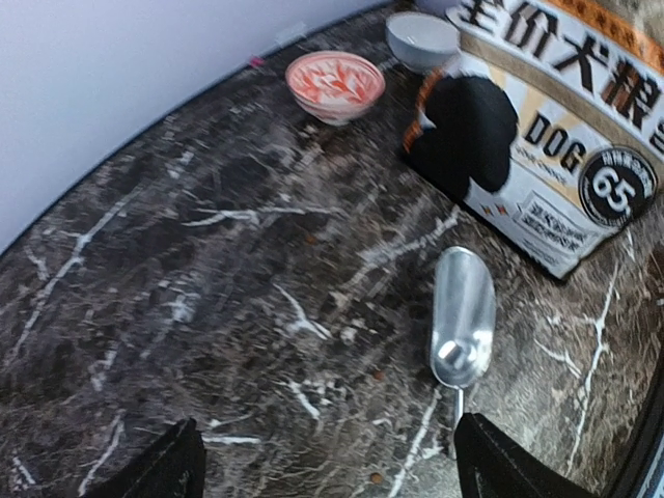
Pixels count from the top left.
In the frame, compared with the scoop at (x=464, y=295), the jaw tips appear lower.
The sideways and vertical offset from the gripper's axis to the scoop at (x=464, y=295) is 0.112 metres right and 0.058 metres down.
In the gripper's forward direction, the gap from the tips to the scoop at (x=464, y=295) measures 0.175 metres.
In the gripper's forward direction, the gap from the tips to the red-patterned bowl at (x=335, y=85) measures 0.429 metres.
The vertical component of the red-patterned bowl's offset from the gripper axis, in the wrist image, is 0.109 metres up.
